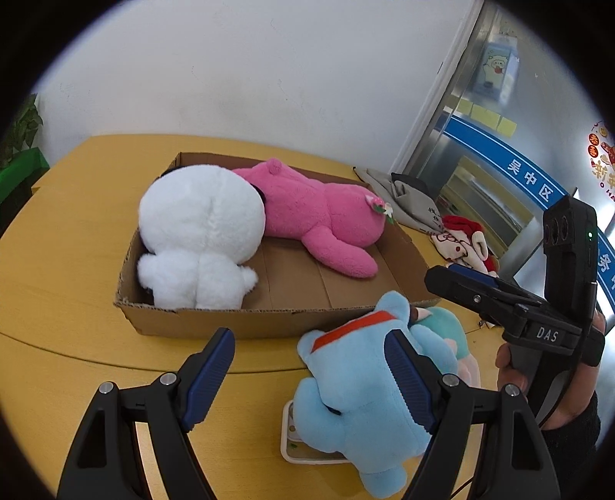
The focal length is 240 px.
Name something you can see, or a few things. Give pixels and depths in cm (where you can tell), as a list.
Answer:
- shallow cardboard box (215, 321)
- pink plush (319, 215): 37.4 cm
- small white tray (304, 458): 18.4 cm
- white plush (200, 239): 20.7 cm
- light blue plush (358, 389): 19.0 cm

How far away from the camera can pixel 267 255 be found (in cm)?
37.3

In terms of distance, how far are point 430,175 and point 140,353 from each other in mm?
1146

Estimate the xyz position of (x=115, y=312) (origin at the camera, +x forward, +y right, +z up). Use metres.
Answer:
(0.214, -0.236, -0.056)

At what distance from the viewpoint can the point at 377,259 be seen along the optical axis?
0.47m

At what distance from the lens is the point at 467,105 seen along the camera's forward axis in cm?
65.5

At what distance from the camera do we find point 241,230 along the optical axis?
0.764 feet

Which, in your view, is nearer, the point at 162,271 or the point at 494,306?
the point at 494,306

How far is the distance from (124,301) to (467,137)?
1118 millimetres

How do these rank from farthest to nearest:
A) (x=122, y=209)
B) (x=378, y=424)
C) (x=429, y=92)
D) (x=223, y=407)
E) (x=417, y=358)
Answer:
(x=429, y=92), (x=122, y=209), (x=223, y=407), (x=378, y=424), (x=417, y=358)

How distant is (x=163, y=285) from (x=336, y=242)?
10.49 inches

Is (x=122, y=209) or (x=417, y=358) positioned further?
(x=122, y=209)

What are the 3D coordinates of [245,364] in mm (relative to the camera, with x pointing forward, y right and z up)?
(240, -70, -108)

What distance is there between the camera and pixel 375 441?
0.542 ft

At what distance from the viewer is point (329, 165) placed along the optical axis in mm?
808

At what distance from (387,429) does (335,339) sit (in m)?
0.10

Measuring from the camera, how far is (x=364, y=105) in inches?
28.57

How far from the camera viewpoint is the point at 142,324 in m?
0.18
